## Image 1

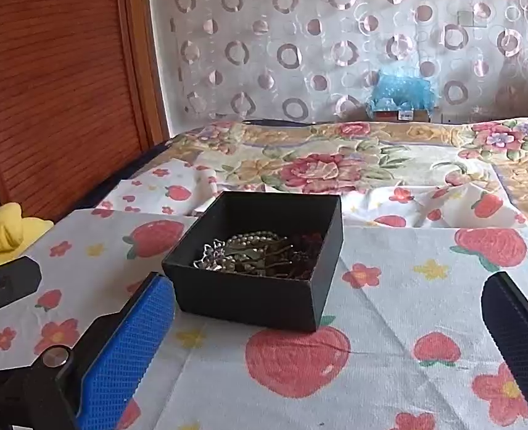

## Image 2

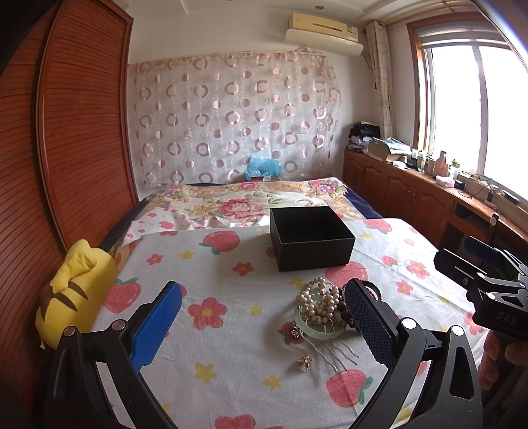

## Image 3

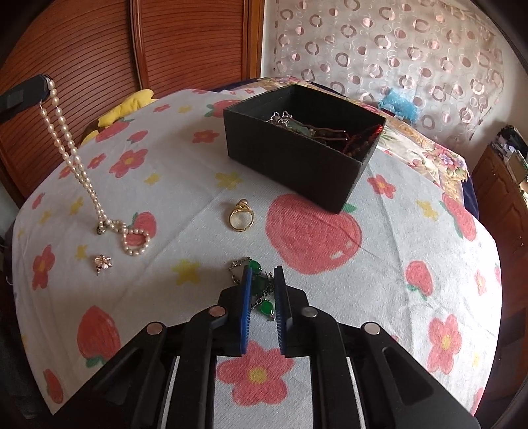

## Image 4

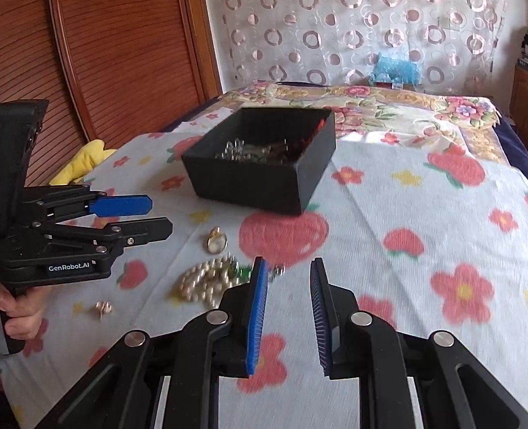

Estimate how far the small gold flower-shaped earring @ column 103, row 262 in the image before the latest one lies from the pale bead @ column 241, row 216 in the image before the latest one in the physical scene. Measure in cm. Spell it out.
twelve centimetres
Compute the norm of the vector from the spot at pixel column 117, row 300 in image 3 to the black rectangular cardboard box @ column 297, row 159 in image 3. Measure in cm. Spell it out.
eighteen centimetres
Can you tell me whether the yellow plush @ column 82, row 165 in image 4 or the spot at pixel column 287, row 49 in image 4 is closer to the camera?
the yellow plush @ column 82, row 165 in image 4
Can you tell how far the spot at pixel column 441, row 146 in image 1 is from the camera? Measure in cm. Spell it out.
one hundred twenty centimetres
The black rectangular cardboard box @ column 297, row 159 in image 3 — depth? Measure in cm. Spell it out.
fifteen centimetres
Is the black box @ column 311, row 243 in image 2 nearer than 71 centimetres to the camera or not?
yes
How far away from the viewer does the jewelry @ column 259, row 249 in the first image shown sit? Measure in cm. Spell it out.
thirty-eight centimetres
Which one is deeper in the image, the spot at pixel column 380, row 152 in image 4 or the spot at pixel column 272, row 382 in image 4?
the spot at pixel column 380, row 152 in image 4
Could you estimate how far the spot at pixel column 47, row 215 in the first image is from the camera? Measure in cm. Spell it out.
one hundred two centimetres
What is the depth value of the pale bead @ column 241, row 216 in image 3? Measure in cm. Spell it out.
sixteen centimetres
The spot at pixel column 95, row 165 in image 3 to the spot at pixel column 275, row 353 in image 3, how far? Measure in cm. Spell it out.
thirty-one centimetres
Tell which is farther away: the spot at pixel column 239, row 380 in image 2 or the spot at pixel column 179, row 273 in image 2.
the spot at pixel column 179, row 273 in image 2
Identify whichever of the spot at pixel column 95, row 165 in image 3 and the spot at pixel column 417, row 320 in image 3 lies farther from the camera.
the spot at pixel column 95, row 165 in image 3
